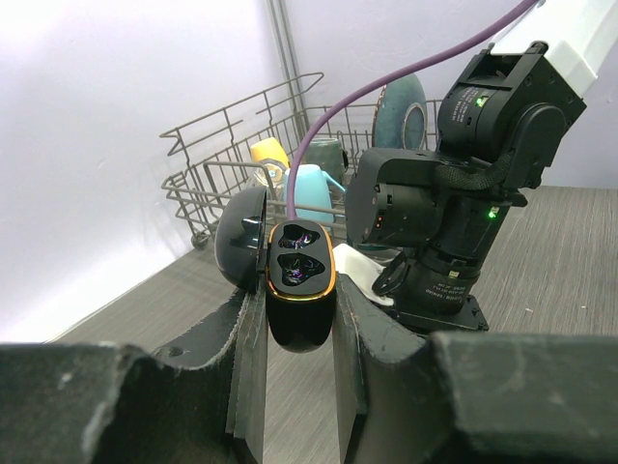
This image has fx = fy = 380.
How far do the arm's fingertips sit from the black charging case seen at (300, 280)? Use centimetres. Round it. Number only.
3
